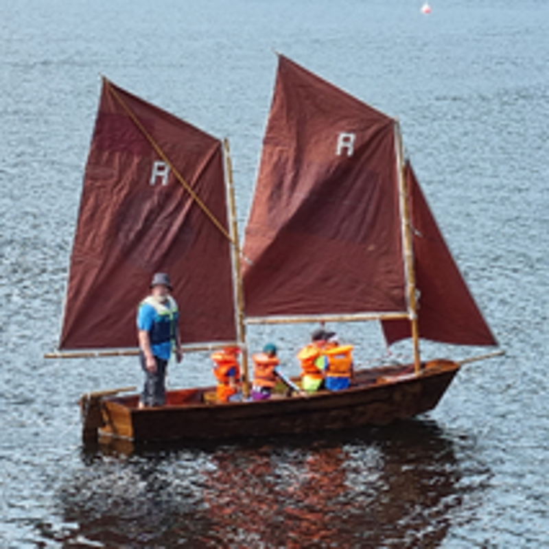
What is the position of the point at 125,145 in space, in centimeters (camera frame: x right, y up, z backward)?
(-338, 293, -2866)

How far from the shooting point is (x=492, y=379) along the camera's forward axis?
3491cm

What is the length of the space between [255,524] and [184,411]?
4468 millimetres

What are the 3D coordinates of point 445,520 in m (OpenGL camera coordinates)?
(3.40, -4.90, -25.08)

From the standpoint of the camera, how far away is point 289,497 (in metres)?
26.0

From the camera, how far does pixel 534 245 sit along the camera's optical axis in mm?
49812

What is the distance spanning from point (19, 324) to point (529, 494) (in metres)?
18.5

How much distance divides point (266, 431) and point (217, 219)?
509 centimetres

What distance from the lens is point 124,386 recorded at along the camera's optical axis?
113ft

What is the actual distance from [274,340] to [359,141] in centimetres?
1024

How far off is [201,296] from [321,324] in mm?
3038

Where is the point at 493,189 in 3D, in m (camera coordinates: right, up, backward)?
(10.52, 4.11, -60.62)

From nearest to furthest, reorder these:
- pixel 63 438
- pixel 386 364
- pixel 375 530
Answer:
pixel 375 530 → pixel 63 438 → pixel 386 364

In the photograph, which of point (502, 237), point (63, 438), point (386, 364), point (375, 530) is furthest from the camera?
point (502, 237)

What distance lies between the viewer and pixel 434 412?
31828mm

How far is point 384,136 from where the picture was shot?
98.1ft

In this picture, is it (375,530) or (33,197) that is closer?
(375,530)

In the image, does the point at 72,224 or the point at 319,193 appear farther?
the point at 72,224

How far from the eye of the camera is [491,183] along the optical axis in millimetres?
61969

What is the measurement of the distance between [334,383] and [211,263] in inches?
159

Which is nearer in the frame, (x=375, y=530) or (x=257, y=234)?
(x=375, y=530)

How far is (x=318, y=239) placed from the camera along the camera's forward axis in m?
30.2

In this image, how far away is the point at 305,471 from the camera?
2747cm
